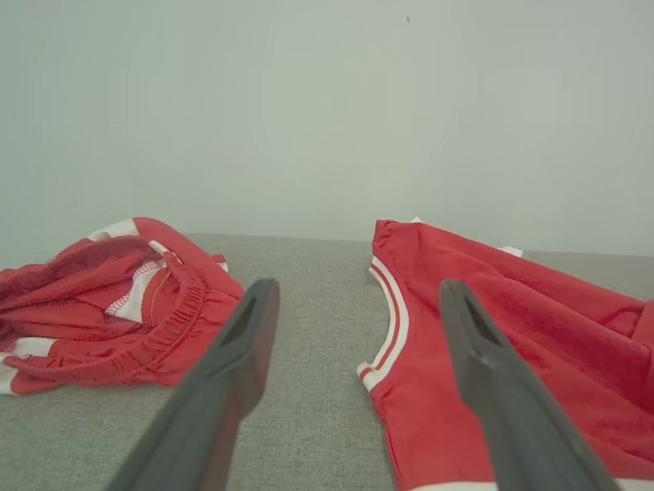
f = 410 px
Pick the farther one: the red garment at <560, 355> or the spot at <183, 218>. spot at <183, 218>
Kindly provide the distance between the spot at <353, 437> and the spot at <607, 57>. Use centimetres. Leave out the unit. 61.3
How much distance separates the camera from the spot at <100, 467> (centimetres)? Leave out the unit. 21.4
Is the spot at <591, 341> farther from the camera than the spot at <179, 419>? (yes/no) Yes
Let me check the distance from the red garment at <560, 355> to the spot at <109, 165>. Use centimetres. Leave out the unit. 64.5
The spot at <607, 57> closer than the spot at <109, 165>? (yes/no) Yes
